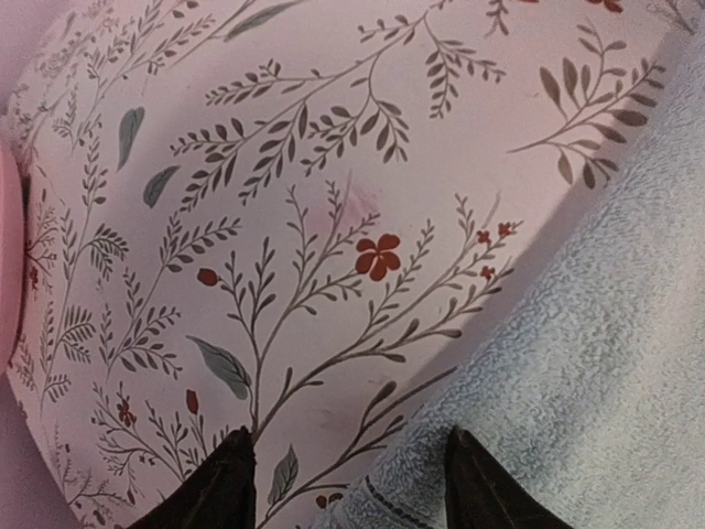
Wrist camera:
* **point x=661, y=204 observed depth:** 8.1 centimeters
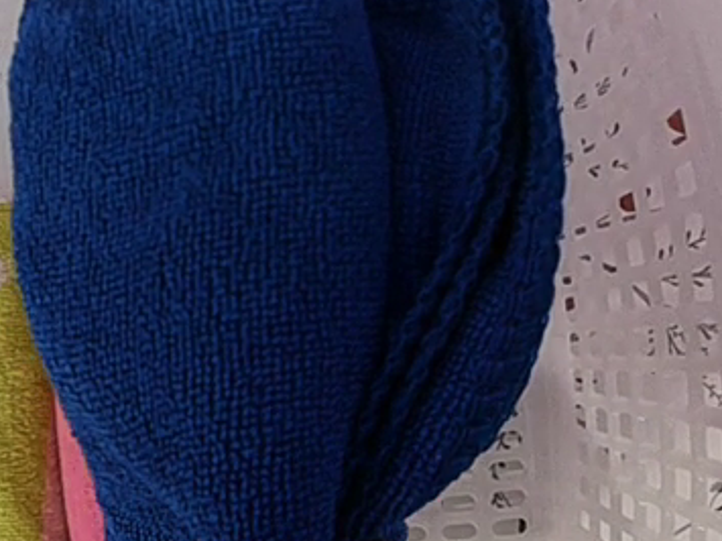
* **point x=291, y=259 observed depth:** 7.6 centimeters
